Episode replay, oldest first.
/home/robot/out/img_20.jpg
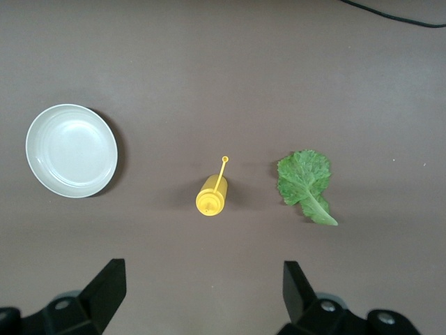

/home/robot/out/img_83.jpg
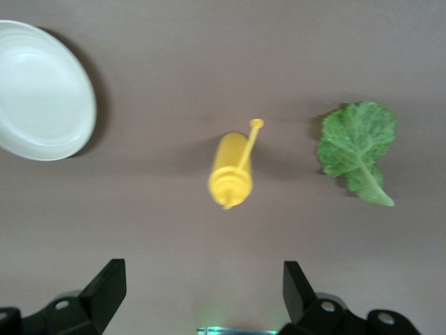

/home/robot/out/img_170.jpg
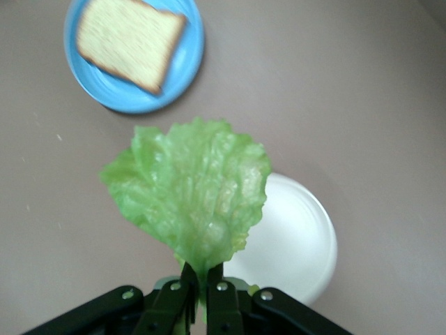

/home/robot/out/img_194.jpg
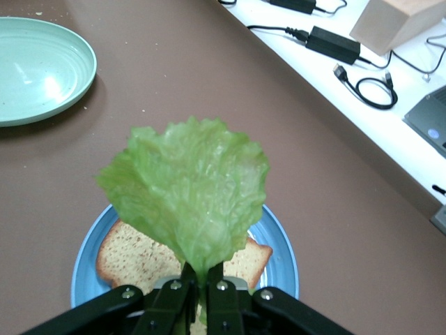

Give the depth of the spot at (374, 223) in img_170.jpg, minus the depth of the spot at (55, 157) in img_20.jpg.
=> -208 millimeters
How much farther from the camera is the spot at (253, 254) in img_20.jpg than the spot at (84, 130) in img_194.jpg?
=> 286 millimeters
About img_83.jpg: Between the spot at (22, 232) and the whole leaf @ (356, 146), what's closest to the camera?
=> The whole leaf @ (356, 146)
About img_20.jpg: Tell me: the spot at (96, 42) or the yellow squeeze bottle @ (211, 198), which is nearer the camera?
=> The yellow squeeze bottle @ (211, 198)
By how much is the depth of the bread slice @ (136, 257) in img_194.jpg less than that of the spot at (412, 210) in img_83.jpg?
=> 233 millimeters
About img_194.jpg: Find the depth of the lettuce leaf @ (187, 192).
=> 138 millimeters
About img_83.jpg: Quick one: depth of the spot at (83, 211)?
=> 499 millimeters
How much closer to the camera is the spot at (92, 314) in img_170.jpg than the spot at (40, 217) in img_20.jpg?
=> 519 millimeters
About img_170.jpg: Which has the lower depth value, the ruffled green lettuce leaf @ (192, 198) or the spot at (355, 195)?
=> The ruffled green lettuce leaf @ (192, 198)
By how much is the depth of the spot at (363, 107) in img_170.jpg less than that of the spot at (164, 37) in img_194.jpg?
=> 100 millimeters
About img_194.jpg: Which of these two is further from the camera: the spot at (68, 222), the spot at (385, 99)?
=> The spot at (385, 99)
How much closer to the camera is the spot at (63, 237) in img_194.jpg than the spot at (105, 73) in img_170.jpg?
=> 141 millimeters
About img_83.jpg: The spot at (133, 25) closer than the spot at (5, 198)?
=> Yes
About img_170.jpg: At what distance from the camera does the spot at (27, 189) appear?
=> 438 millimeters
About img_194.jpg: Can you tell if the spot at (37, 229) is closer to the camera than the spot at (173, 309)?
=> No
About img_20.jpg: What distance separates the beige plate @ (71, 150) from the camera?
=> 582 millimeters
